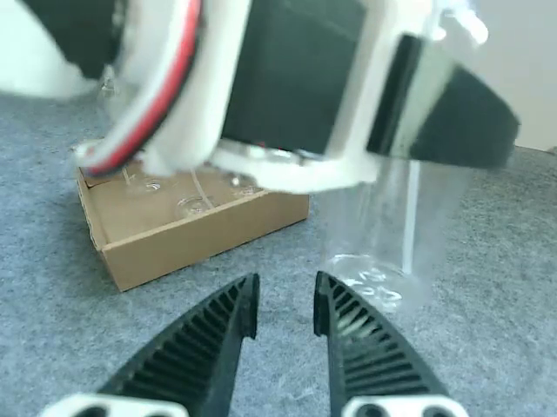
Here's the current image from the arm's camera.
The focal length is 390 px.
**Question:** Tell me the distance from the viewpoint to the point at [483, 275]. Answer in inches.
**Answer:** 10.5 in

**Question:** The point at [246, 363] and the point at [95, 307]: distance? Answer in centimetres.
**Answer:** 10.9 cm

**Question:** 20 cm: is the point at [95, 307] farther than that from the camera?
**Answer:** yes

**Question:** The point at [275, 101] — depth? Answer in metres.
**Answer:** 0.067 m

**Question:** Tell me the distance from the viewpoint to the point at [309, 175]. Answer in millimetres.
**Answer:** 74 mm

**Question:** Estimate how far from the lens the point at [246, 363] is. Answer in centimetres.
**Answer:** 22.1 cm

